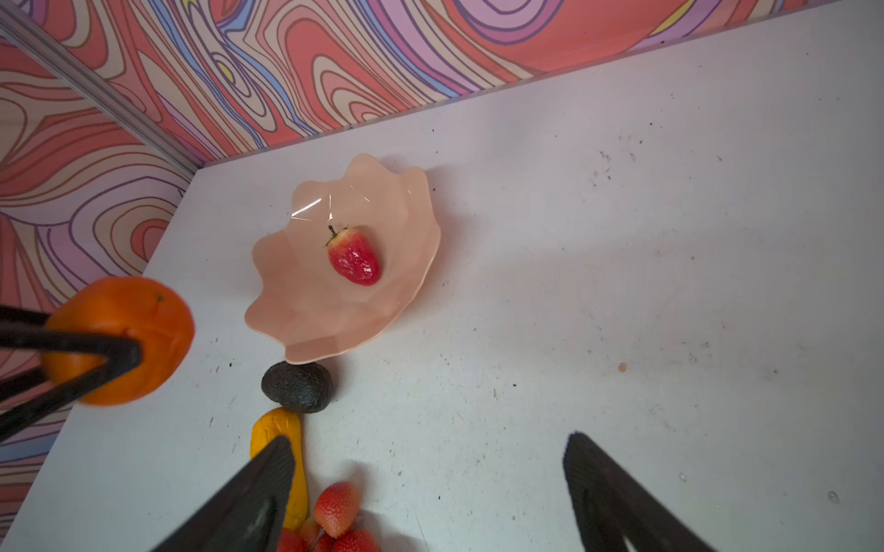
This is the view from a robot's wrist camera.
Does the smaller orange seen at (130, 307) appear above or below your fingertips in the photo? Above.
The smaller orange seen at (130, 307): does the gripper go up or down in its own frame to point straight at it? Down.
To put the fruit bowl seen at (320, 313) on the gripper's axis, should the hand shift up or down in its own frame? Down.
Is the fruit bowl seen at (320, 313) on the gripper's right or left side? Left.
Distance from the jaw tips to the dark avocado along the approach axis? ~17.3 cm.
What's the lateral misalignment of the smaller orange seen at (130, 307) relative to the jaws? Left 19.3 cm.
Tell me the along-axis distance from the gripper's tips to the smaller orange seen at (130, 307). ~11.4 cm.
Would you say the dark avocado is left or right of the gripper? Left.
